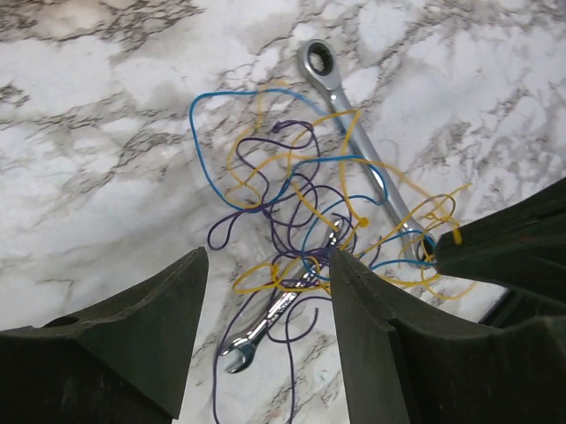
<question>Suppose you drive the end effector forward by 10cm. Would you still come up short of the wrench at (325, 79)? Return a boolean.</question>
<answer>True</answer>
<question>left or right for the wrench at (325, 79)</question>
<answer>That's right.</answer>
